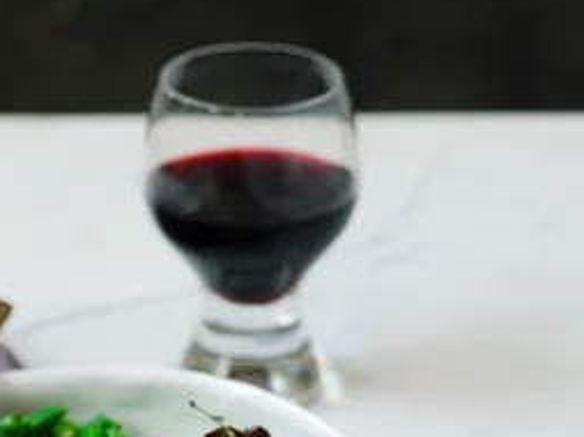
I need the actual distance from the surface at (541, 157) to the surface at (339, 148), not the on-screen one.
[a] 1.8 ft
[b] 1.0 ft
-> b
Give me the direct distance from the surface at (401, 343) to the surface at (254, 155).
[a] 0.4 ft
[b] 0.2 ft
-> a
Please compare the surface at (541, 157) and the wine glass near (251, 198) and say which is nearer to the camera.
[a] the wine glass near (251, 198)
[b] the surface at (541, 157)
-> a
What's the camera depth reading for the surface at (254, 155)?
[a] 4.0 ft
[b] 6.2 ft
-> a
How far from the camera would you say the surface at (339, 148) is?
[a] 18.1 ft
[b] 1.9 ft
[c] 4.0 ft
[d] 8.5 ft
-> c
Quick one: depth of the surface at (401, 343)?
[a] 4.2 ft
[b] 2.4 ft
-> a
